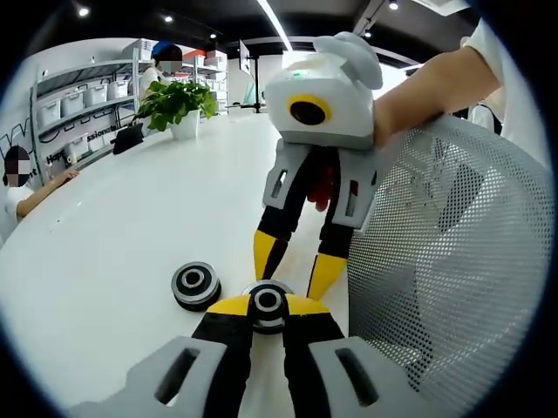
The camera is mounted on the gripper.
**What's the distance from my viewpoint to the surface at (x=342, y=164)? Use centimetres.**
approximately 13 cm

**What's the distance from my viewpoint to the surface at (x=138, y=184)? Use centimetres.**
approximately 34 cm

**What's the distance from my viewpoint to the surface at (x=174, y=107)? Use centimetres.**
approximately 59 cm

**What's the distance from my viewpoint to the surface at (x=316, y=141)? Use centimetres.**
approximately 13 cm

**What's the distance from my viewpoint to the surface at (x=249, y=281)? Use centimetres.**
approximately 16 cm

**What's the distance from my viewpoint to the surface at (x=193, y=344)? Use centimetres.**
approximately 5 cm

